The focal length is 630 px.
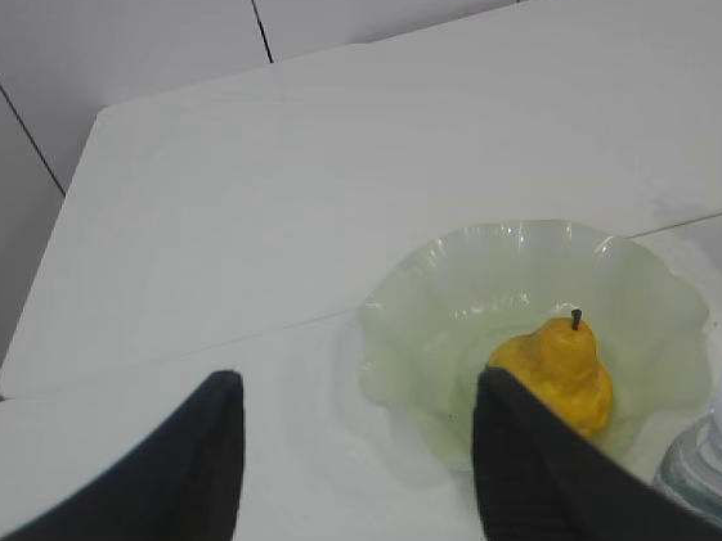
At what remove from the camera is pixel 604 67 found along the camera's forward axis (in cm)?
76.4

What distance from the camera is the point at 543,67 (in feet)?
2.605

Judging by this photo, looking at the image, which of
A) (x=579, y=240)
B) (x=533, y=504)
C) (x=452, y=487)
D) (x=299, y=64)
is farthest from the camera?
(x=299, y=64)

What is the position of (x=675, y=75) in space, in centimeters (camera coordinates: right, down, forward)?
(35.3, -22.0, 72.0)

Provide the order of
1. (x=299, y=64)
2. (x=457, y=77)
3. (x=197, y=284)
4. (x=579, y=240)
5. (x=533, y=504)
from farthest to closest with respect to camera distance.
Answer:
(x=299, y=64) > (x=457, y=77) > (x=197, y=284) > (x=579, y=240) > (x=533, y=504)

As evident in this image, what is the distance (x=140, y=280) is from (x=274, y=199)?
16.4 cm

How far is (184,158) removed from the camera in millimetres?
797

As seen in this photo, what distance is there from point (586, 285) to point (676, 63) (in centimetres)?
41.6

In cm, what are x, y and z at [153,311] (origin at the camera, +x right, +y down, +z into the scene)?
(-19.0, 3.8, 57.8)

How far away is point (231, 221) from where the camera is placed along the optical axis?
66.7cm

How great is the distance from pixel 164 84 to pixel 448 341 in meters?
0.707

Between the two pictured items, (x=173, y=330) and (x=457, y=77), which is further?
(x=457, y=77)

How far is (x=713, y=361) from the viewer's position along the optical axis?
0.430 metres

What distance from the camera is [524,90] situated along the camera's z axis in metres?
0.761

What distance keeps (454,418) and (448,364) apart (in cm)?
4.5

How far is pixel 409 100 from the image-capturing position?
0.799 metres

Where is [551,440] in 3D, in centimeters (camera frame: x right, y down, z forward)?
(2.7, 2.4, 9.3)

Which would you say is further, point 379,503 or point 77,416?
point 77,416

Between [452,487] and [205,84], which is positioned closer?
[452,487]

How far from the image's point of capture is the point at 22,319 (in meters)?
0.609

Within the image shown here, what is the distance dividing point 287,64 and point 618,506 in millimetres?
966

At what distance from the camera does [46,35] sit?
890mm

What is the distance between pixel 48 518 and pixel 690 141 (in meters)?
0.669
